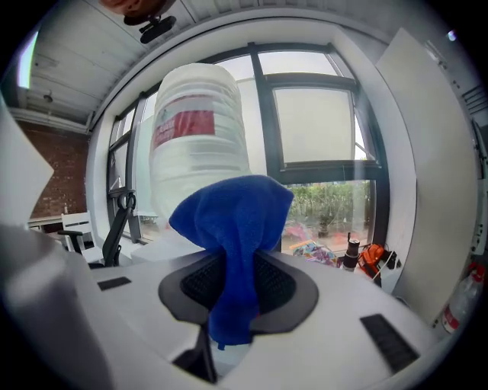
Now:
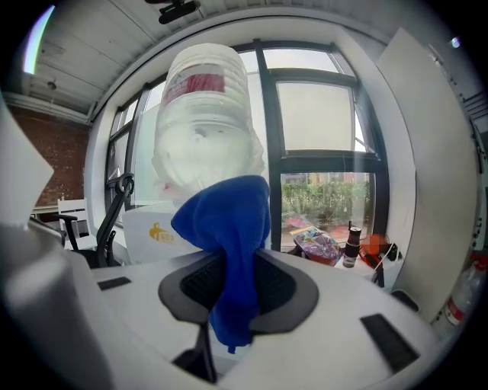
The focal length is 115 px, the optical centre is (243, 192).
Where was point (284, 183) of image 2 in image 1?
hidden
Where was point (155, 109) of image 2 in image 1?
[151, 119]
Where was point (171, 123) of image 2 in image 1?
[164, 171]
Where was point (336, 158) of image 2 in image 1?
[336, 168]
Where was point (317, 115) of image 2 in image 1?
[316, 122]
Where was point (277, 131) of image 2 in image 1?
[276, 142]
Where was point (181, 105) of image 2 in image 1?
[170, 152]
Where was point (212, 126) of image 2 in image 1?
[204, 178]
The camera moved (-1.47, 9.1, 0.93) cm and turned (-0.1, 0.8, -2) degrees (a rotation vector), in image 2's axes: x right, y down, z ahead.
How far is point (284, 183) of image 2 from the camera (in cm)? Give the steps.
In image 1: hidden, so can't triangulate
Depth by eye ≈ 82.3 cm
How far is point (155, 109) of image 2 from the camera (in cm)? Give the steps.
In image 1: (151, 119)
Lens distortion: too large to triangulate
Depth by eye ≈ 106.4 cm
